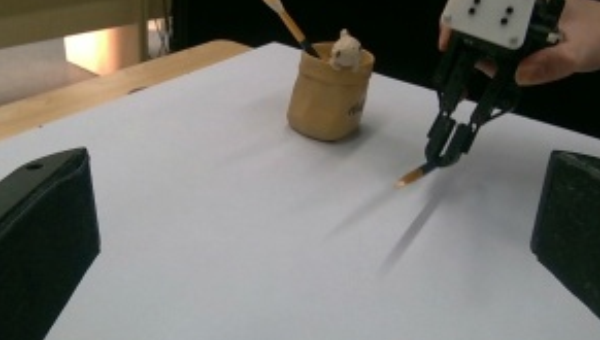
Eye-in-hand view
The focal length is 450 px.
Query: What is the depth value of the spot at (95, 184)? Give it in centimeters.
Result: 34 cm.
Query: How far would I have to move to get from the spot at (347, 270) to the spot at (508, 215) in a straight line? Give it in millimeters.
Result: 166 mm.
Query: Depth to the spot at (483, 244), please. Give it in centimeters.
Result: 35 cm.
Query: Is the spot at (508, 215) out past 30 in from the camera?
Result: No.
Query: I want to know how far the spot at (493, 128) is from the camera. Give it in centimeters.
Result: 53 cm.
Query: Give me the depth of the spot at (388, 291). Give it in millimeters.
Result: 292 mm.
